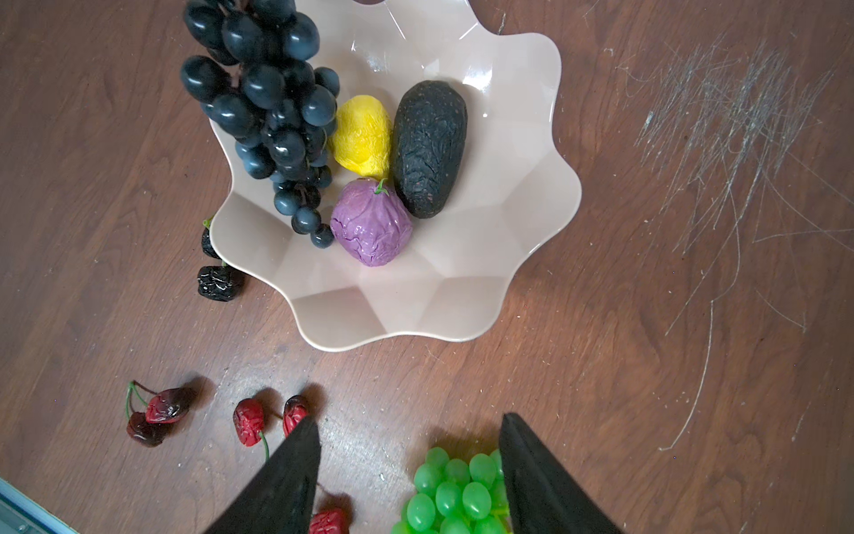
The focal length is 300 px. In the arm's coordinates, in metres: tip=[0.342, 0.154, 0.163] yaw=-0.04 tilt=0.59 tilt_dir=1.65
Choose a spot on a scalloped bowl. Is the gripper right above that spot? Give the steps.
Scalloped bowl: pixel (396, 43)
Going straight down, the gripper lands at: (423, 348)
Gap right in the picture ≈ -0.018 m
Gap up in the picture ≈ 0.226 m
Picture right, in the arm's axes = (cos(yaw), sin(yaw)) = (cos(-0.04), sin(-0.04)) = (0.999, -0.040)
Picture up, in the arm's axes = (-sin(yaw), cos(yaw)) = (0.040, 0.999)
Move = gap right · picture right + gap up · picture up = -0.018 · (0.999, -0.040) + 0.226 · (0.040, 0.999) = (-0.009, 0.226) m
Goal = tip + move = (0.342, 0.154) + (-0.009, 0.226) = (0.333, 0.380) m
Length of the move = √((-0.009)² + 0.226²) = 0.226 m
Lined up (within 0.02 m)? 0.226 ≥ 0.02, so no
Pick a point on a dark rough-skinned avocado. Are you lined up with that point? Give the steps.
Dark rough-skinned avocado: pixel (431, 121)
Going straight down, the gripper lands at: (423, 348)
Gap right in the picture ≈ 0.009 m
Gap up in the picture ≈ 0.150 m
Picture right, in the arm's axes = (cos(yaw), sin(yaw)) = (cos(-0.04), sin(-0.04)) = (0.999, -0.040)
Picture up, in the arm's axes = (-sin(yaw), cos(yaw)) = (0.040, 0.999)
Move = gap right · picture right + gap up · picture up = 0.009 · (0.999, -0.040) + 0.150 · (0.040, 0.999) = (0.015, 0.149) m
Goal = tip + move = (0.342, 0.154) + (0.015, 0.149) = (0.357, 0.303) m
Length of the move = √(0.015² + 0.149²) = 0.150 m
Lined up (within 0.02 m)? 0.150 ≥ 0.02, so no
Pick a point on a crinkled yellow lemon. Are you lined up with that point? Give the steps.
Crinkled yellow lemon: pixel (363, 134)
Going straight down, the gripper lands at: (423, 348)
Gap right in the picture ≈ -0.040 m
Gap up in the picture ≈ 0.148 m
Picture right, in the arm's axes = (cos(yaw), sin(yaw)) = (cos(-0.04), sin(-0.04)) = (0.999, -0.040)
Picture up, in the arm's axes = (-sin(yaw), cos(yaw)) = (0.040, 0.999)
Move = gap right · picture right + gap up · picture up = -0.040 · (0.999, -0.040) + 0.148 · (0.040, 0.999) = (-0.034, 0.149) m
Goal = tip + move = (0.342, 0.154) + (-0.034, 0.149) = (0.308, 0.303) m
Length of the move = √((-0.034)² + 0.149²) = 0.153 m
Lined up (within 0.02 m)? 0.153 ≥ 0.02, so no
